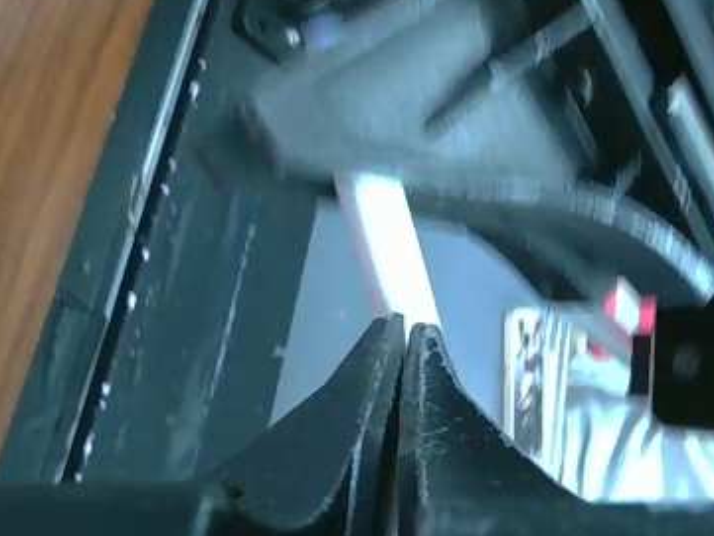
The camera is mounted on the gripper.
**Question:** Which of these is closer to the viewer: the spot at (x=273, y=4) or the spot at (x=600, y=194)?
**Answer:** The spot at (x=600, y=194)

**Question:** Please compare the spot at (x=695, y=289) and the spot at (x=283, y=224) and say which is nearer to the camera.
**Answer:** The spot at (x=695, y=289)

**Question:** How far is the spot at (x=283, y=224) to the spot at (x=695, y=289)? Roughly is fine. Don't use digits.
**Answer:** Three hundred eight millimetres

